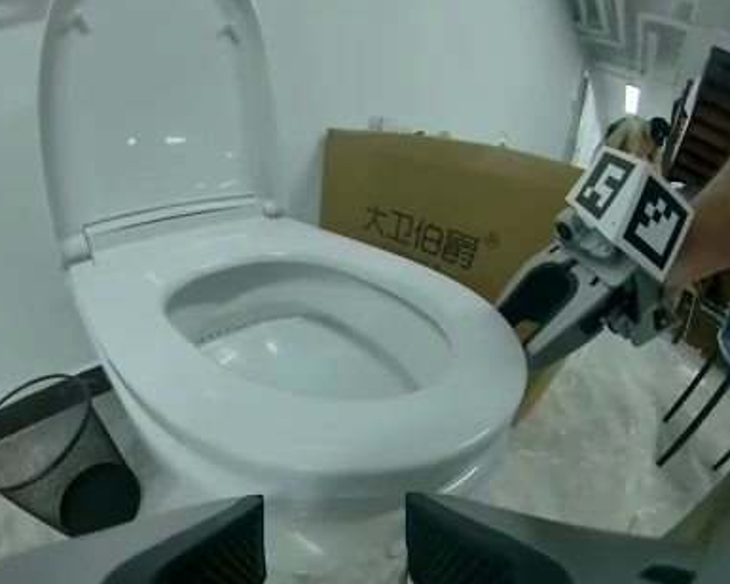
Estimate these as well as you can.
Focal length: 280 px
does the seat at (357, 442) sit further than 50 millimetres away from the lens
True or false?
True.
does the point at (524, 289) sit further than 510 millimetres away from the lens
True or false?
False.
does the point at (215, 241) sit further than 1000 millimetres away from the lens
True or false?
False.
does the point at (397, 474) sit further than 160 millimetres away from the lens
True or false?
False.
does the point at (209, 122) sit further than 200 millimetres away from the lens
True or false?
True.
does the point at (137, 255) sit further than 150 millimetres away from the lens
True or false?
True.
